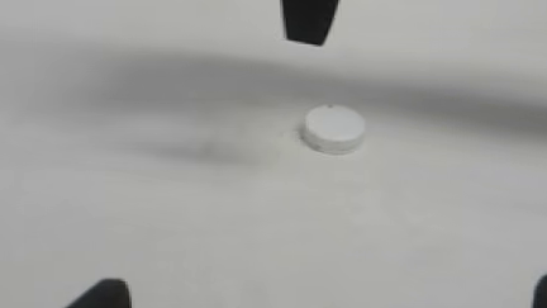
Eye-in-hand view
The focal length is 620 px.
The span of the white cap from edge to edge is 1.6 inches.
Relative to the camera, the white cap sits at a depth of 16.4 inches.
